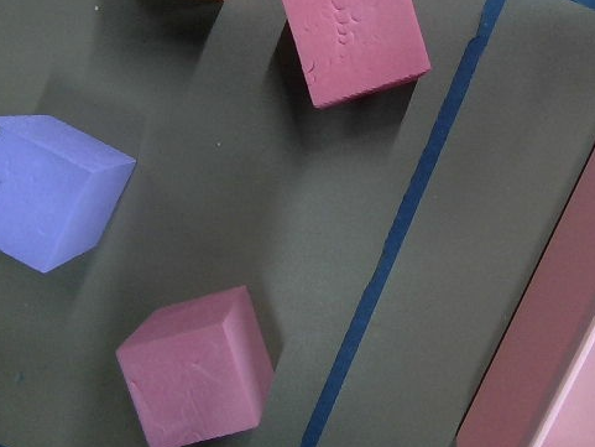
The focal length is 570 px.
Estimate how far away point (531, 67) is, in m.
0.329
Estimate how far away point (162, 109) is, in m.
0.338
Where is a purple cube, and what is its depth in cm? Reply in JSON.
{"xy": [40, 185], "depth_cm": 28.5}
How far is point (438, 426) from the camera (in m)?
0.352
